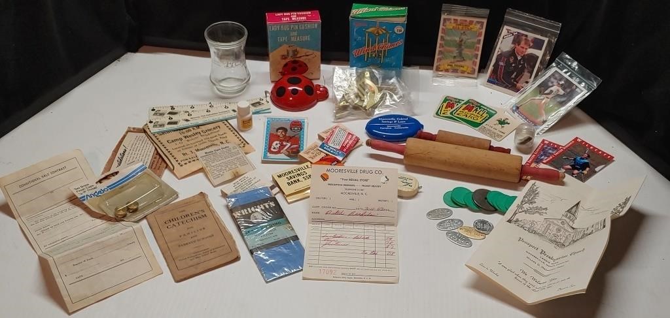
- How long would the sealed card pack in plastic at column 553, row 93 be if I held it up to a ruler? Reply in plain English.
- Estimated 12.6 cm.
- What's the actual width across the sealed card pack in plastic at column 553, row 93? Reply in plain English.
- I'd say 7.0 cm.
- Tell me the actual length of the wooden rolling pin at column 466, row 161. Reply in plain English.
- Looks like 27.2 cm.
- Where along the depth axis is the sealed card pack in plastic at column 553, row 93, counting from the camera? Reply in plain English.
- I'd estimate 119.7 cm.
